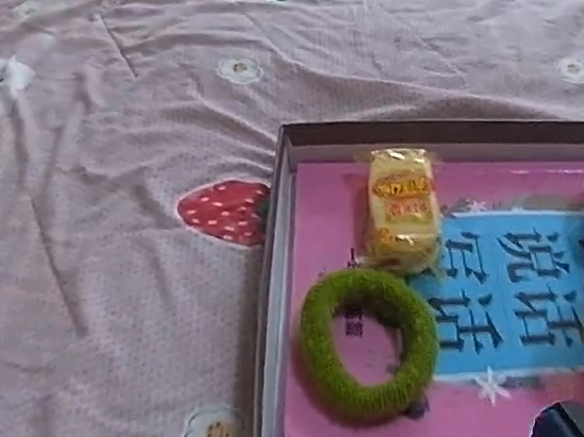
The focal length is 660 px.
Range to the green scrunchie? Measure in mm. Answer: about 331 mm
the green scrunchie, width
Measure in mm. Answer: about 68 mm
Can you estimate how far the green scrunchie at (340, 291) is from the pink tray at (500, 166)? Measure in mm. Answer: about 163 mm
